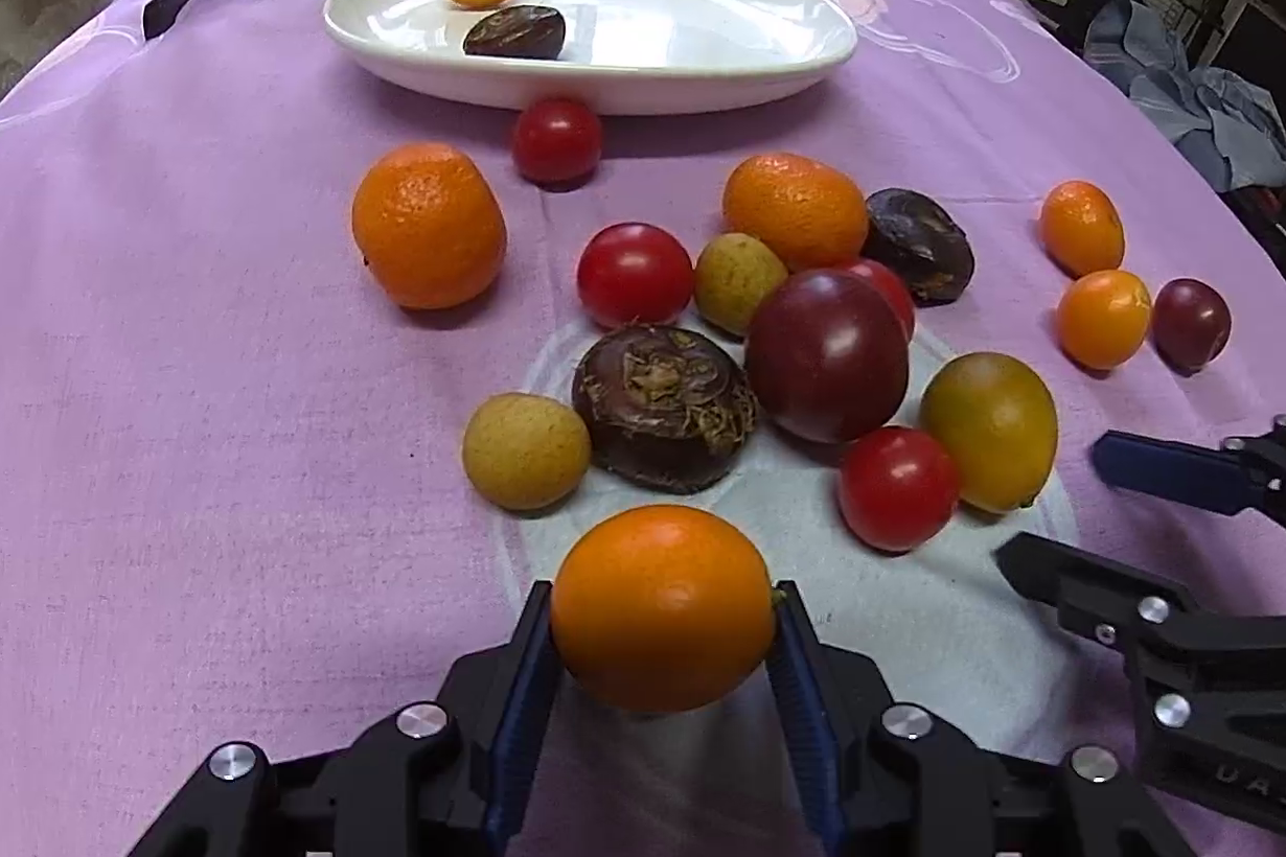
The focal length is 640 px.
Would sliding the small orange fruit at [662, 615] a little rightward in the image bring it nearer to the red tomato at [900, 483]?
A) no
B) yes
B) yes
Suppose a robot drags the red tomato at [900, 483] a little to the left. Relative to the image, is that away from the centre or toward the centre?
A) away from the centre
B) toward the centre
B) toward the centre
